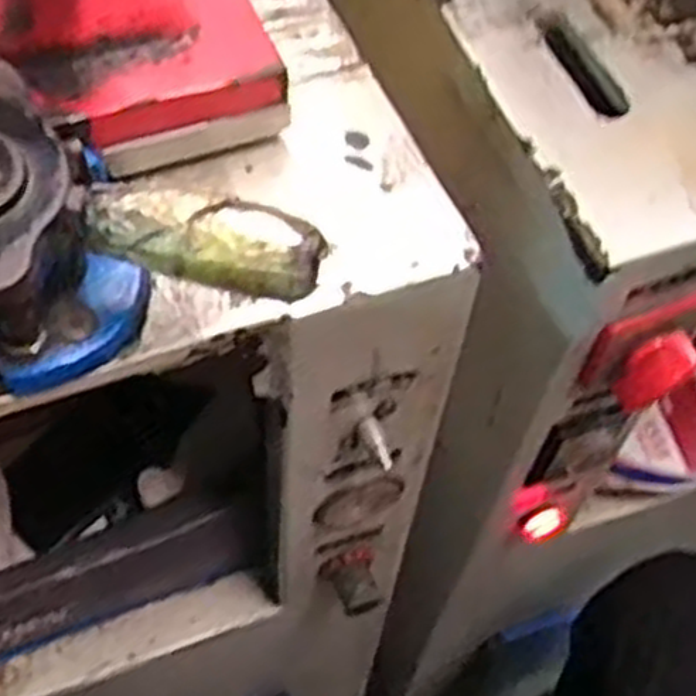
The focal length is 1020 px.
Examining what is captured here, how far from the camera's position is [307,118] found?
494mm

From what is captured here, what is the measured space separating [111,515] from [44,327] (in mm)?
401

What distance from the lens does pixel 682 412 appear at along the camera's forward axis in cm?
81.5

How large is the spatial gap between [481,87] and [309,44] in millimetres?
91

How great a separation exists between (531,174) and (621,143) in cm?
4.5

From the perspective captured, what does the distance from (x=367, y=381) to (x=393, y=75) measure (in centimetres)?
20.3

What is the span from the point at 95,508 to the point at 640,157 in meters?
0.485

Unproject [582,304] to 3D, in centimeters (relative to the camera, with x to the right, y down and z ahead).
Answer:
(11.2, -2.1, 49.4)

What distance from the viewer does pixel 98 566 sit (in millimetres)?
687

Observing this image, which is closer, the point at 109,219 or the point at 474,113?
the point at 109,219

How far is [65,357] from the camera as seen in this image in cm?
39.7

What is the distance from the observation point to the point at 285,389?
1.592 ft

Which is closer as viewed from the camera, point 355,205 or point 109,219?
point 109,219

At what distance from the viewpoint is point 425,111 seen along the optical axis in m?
0.584

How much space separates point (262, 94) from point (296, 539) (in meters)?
0.304

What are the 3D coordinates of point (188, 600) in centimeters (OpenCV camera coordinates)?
(-11.7, 18.6, 74.4)

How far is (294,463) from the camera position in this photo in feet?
1.846

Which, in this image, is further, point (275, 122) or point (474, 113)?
point (474, 113)

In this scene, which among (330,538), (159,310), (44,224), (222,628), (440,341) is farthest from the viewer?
(222,628)

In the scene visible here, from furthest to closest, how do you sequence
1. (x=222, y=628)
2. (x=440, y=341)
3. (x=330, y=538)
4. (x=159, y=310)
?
(x=222, y=628) → (x=330, y=538) → (x=440, y=341) → (x=159, y=310)

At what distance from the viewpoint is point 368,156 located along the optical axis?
48.5cm

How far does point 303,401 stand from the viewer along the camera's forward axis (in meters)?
0.494

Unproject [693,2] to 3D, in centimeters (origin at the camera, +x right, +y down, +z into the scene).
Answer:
(18.5, -18.5, 56.0)
